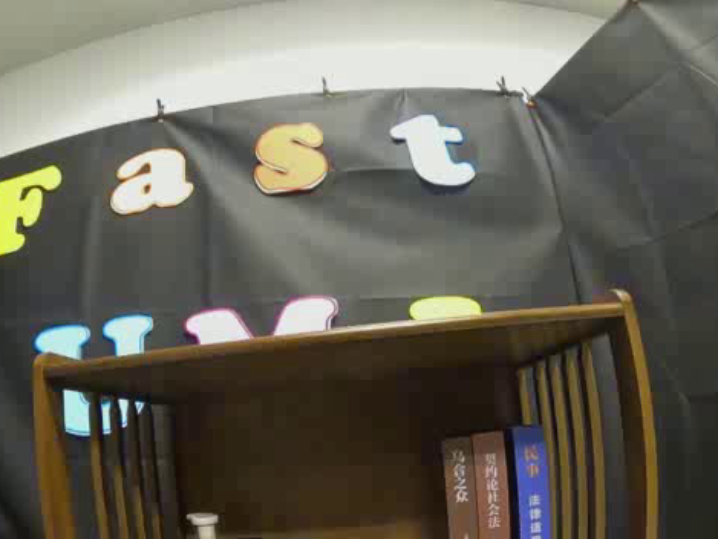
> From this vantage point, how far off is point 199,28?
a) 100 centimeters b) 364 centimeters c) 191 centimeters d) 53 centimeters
c)
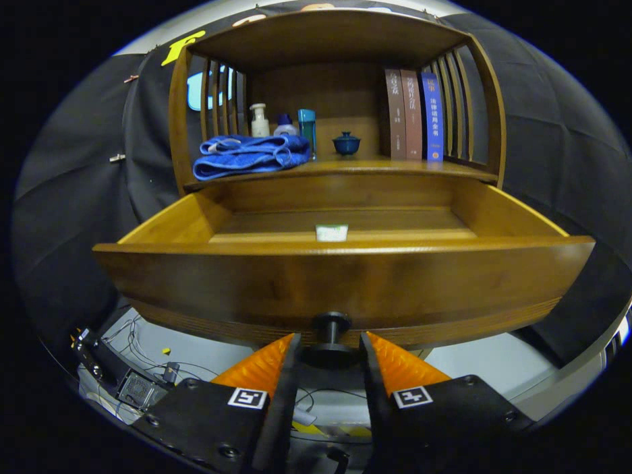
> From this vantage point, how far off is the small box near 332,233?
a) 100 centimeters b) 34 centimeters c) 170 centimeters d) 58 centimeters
b)
